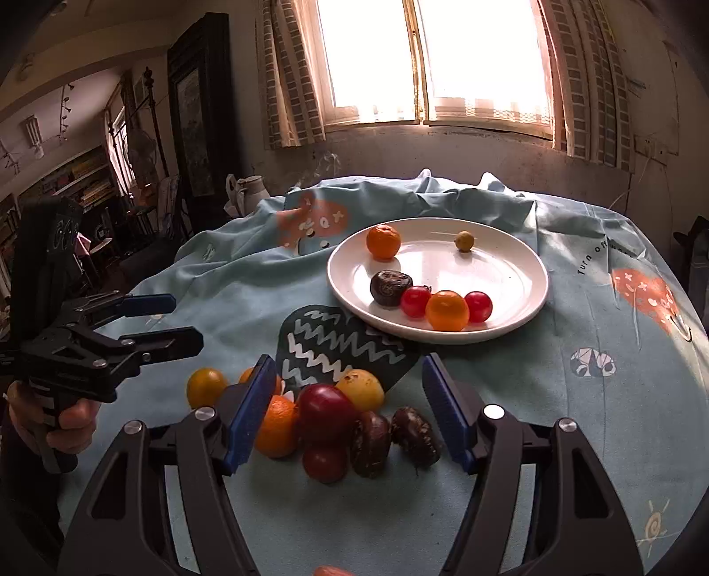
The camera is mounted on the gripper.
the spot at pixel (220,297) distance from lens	33.2 centimeters
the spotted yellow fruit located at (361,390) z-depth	17.6 centimeters
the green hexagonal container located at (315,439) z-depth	not in view
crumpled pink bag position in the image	no crumpled pink bag in this image
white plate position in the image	(487,275)
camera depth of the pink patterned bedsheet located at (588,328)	not in frame
